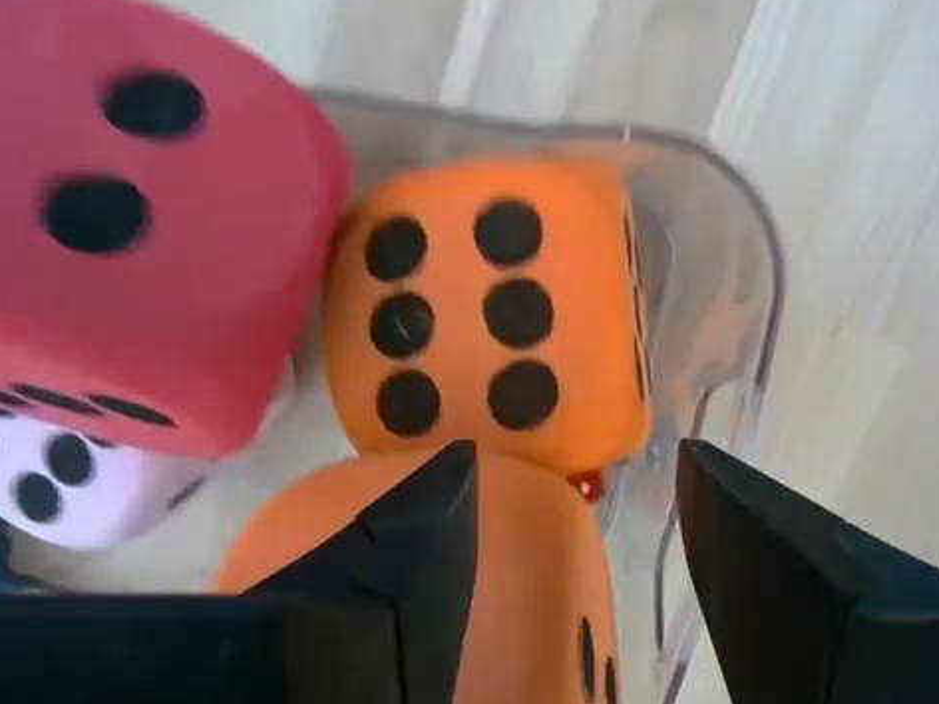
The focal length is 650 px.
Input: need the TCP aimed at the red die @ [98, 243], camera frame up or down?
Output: up
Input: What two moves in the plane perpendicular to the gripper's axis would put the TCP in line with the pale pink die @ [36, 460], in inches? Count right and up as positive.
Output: [-6.4, -1.8]
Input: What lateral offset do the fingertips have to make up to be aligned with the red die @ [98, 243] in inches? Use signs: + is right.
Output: -3.5
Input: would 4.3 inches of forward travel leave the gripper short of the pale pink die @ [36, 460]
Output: no
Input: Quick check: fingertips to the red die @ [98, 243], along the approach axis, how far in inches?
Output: 1.1
